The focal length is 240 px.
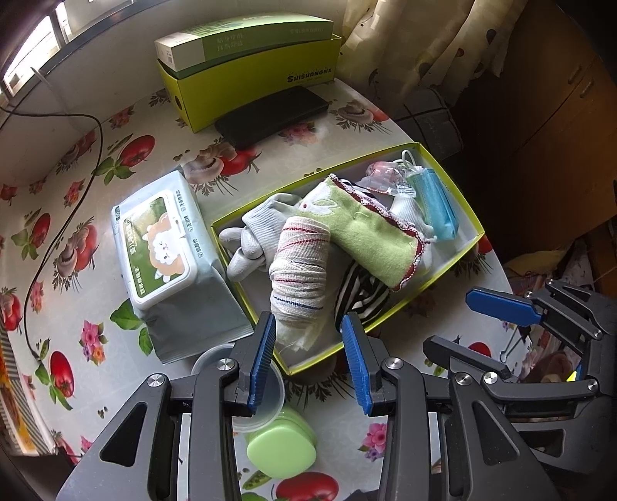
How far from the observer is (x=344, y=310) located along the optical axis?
0.20m

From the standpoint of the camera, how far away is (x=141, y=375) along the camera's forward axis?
0.18 m

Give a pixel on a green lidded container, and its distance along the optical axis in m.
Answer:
(281, 443), 0.134 m

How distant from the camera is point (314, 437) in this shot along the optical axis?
0.16 m

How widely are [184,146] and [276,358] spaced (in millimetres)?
297

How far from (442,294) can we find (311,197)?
18.7cm

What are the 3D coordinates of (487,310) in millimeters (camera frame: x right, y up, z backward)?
(126, -36, -127)

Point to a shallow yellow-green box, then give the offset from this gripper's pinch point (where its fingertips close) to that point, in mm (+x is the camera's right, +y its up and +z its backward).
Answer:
(468, 210), offset (208, 97, -118)

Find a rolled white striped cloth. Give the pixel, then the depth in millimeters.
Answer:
(299, 266), 167 millimeters

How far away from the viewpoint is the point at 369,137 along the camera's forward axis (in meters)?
0.31

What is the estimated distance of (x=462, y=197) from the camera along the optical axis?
249 mm

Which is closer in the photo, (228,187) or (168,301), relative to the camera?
(168,301)

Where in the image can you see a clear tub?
(266,393)

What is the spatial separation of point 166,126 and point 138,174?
98 millimetres

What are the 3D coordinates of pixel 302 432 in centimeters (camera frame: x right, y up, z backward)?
(-0.4, -13.2, -14.5)

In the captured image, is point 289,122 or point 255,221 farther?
point 289,122

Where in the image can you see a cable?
(69, 219)

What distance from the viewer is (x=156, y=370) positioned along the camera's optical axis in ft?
0.62

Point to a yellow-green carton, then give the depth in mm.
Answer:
[250,81], 262 mm

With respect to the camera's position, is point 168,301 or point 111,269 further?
point 111,269

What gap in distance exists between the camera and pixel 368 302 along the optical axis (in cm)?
20.2

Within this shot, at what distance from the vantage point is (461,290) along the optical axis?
0.25m

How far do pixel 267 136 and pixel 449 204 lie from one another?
246 millimetres
